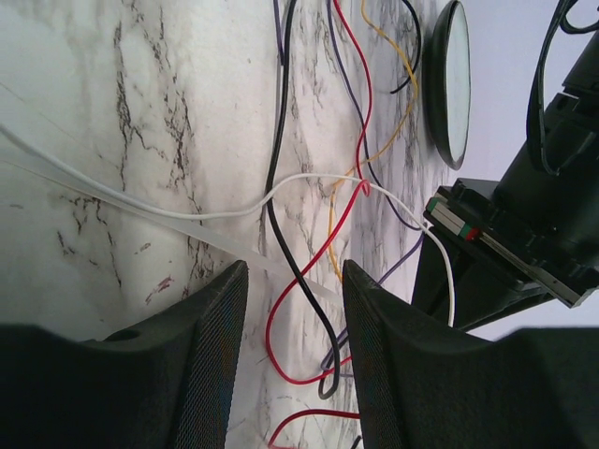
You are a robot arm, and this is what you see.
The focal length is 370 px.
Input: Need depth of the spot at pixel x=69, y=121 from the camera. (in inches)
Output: 3.7 in
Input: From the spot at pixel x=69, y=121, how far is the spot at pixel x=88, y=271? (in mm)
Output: 40 mm
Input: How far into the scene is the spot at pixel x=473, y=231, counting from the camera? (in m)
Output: 0.173 m
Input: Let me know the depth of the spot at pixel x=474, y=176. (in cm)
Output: 66.0 cm
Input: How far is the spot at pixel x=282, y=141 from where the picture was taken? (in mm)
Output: 177 mm
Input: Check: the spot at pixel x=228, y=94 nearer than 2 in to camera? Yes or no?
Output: no
